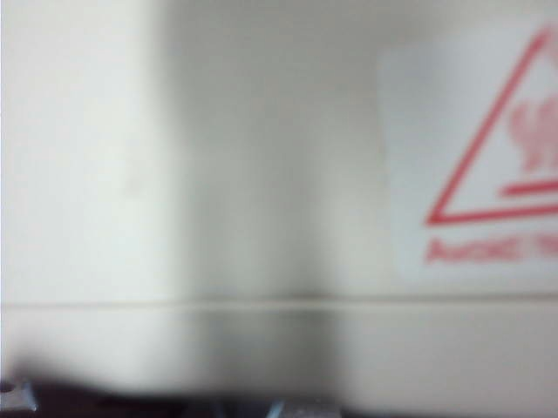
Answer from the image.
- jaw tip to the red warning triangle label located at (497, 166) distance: 8 centimeters
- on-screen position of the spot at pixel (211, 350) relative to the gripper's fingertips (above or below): below
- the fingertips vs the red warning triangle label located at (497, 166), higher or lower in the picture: lower
